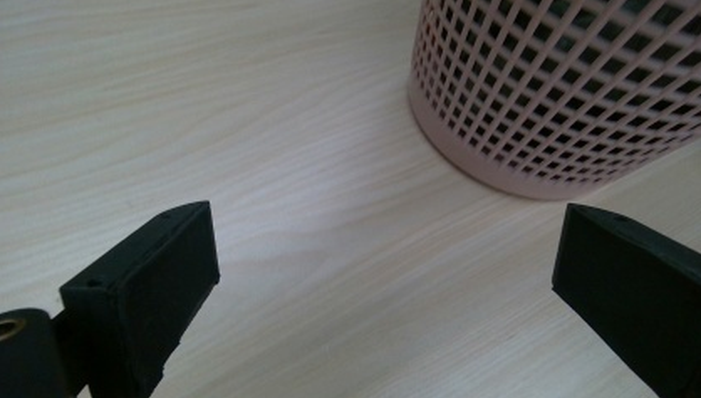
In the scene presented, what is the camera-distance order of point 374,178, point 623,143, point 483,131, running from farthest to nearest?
point 374,178 → point 483,131 → point 623,143

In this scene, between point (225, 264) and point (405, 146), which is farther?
point (405, 146)

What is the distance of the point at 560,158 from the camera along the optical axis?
0.716 feet

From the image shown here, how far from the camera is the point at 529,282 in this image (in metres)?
0.24

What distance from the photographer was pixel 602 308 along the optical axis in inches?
3.15

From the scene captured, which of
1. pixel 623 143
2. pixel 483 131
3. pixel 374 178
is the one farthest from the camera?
pixel 374 178

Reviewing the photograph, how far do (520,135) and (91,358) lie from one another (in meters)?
0.23

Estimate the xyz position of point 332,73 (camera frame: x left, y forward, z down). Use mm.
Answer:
(15, 308, -107)

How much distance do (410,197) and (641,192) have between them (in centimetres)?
19.3

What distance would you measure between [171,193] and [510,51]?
0.712ft

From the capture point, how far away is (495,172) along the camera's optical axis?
0.25m

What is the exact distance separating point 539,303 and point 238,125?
242 millimetres

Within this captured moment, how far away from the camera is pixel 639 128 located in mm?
183

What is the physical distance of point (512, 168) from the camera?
0.793 feet

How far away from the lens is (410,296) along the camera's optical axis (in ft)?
0.74

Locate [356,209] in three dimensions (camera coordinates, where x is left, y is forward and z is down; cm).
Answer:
(-0.4, 24.9, 0.7)

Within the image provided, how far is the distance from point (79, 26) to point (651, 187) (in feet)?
1.61

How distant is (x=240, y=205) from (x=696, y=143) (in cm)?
39.7

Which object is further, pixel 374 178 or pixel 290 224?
pixel 374 178

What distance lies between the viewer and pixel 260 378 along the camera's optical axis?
194 millimetres

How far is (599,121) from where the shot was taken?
0.18 meters

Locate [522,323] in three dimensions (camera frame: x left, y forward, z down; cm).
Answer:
(-10.8, 22.6, 7.8)

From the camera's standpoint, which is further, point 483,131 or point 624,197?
point 624,197
